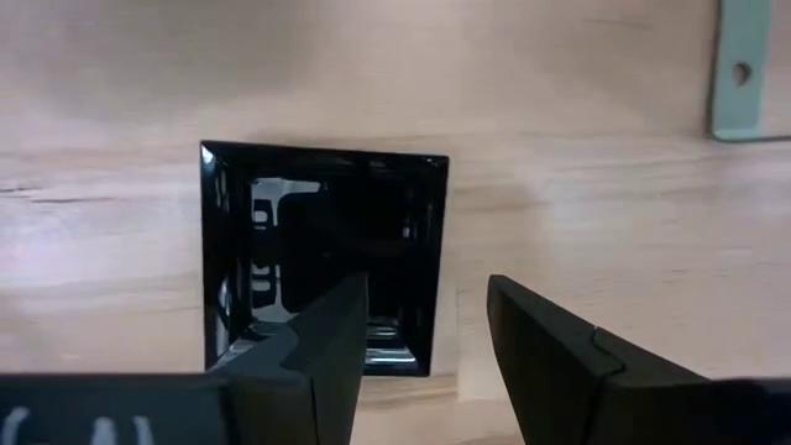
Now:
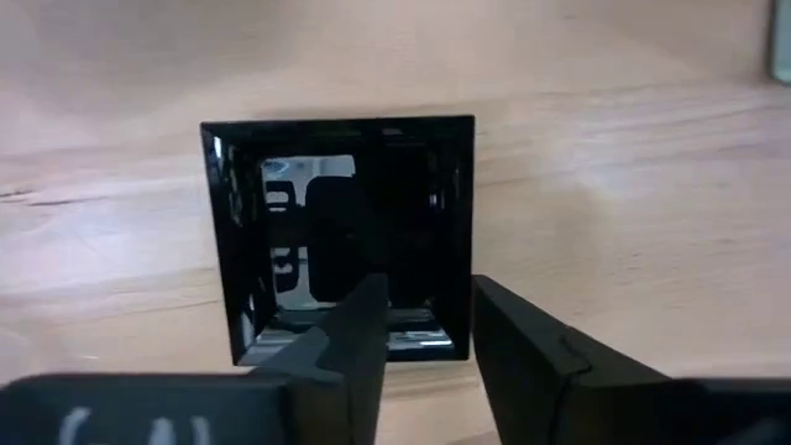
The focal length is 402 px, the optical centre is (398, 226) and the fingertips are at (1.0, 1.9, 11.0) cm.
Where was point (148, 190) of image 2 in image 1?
[143, 196]
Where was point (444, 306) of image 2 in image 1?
[410, 326]
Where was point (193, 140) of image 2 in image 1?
[192, 152]
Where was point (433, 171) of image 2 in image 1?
[409, 201]
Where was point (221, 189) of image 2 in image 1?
[213, 203]
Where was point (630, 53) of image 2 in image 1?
[592, 104]
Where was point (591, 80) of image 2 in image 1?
[555, 125]
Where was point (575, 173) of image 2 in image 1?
[537, 205]
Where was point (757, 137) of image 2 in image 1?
[701, 184]
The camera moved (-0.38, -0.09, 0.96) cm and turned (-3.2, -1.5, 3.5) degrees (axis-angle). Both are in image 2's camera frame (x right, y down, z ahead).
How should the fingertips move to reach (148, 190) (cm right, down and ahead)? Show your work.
Match in image 1: (143, 196)
Lens distortion: small
Corrected for the turn = (143, 196) rotated by (3.2, 1.5, -3.5) degrees = (154, 189)
Shift in x = 154 - 148 = 6 px, too small to triangulate
Estimated depth: about 11.1 cm
Right of the camera = (x - centre x) * depth / focal length = (148 - 398) * 11.1 / 402 = -6.9 cm
Down from the camera = (y - centre y) * depth / focal length = (190 - 226) * 11.1 / 402 = -1.0 cm
From the fingertips = (right, down, depth) - fingertips = (-6.9, -1.0, 11.1) - (1.0, 1.9, 11.0) = (-7.9, -2.9, 0.1) cm
If I closed now, would that point be between the fingertips? no
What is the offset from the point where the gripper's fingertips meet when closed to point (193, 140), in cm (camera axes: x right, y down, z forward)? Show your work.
Match in image 1: (192, 152)
Lens distortion: small
Corrected for the turn = (192, 152) rotated by (3.2, 1.5, -3.5) degrees = (198, 142)
Shift in x = 198 - 193 = 5 px, too small to triangulate
Estimated depth: about 10.8 cm
Right of the camera = (x - centre x) * depth / focal length = (193 - 398) * 10.8 / 402 = -5.5 cm
Down from the camera = (y - centre y) * depth / focal length = (140 - 226) * 10.8 / 402 = -2.3 cm
From the fingertips = (right, down, depth) - fingertips = (-5.5, -2.3, 10.8) - (1.0, 1.9, 11.0) = (-6.5, -4.2, -0.2) cm
If I closed now, would that point be between the fingertips? no
